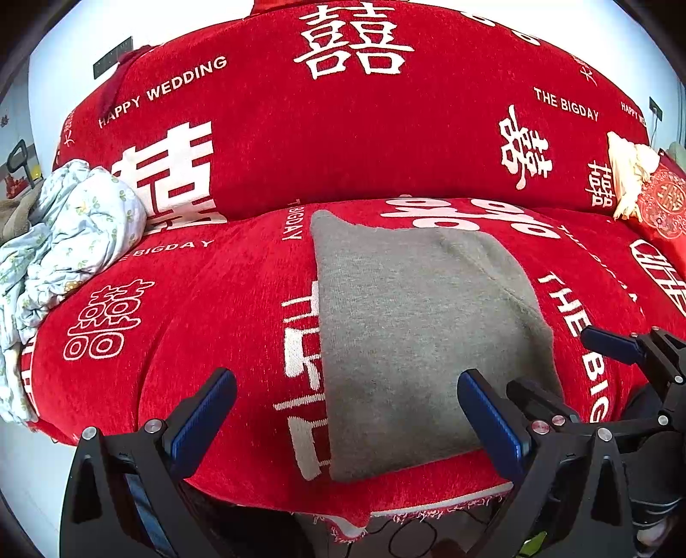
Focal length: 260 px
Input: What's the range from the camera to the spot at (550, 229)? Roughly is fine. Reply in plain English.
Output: 424 millimeters.
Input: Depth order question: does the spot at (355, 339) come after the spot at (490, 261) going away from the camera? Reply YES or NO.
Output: NO
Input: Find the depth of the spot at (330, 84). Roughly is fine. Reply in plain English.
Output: It's 416 millimeters away.
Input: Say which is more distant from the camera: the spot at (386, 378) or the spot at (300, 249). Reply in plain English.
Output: That's the spot at (300, 249).
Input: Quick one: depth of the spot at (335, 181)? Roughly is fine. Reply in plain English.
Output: That's 522 millimeters.
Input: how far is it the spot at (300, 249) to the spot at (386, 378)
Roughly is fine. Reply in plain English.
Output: Straight line: 263 millimeters.
